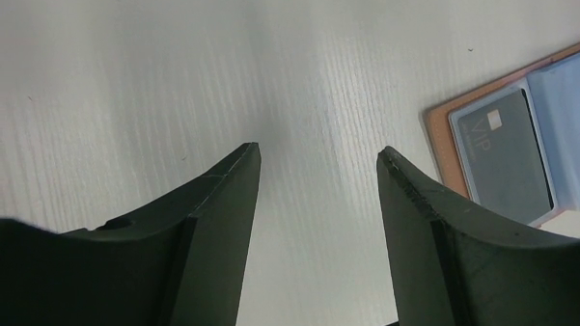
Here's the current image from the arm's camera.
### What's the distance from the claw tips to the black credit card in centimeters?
15.0

